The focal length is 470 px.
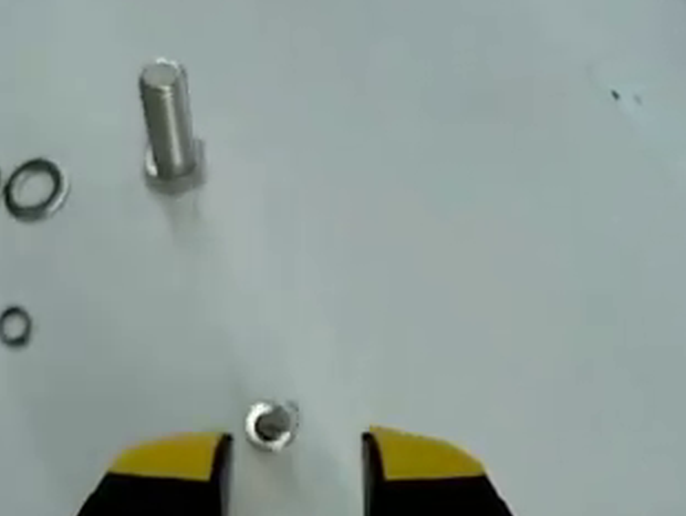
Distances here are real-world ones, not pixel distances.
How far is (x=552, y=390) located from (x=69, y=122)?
294 mm

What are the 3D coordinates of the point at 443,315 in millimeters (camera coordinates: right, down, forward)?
(49, 28, 221)

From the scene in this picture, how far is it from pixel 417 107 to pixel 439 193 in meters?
0.062

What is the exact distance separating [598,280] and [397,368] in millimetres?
143

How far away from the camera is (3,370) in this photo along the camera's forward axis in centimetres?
16.2

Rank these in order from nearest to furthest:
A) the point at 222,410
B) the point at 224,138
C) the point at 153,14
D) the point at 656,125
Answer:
1. the point at 222,410
2. the point at 224,138
3. the point at 153,14
4. the point at 656,125

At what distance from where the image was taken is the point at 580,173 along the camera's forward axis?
0.286 m

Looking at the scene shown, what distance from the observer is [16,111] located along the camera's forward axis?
213 mm

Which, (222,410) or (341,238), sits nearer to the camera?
(222,410)

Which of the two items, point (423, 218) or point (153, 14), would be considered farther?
point (153, 14)

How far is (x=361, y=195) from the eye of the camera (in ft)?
0.783

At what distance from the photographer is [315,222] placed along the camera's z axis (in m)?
0.226

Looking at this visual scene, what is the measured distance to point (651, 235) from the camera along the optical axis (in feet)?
0.926

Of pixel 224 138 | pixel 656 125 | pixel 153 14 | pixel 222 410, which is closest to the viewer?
pixel 222 410

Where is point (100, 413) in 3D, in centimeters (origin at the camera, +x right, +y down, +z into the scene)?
(-9.8, 6.6, 16.8)

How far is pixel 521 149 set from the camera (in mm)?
281

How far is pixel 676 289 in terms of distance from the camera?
269 mm

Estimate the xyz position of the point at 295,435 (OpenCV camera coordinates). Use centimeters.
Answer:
(-1.8, 7.3, 18.4)

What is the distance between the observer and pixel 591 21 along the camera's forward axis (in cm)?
39.6

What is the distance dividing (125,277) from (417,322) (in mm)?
135

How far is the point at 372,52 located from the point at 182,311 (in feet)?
0.672

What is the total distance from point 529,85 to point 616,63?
15.0 cm

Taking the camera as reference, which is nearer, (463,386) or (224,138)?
(463,386)
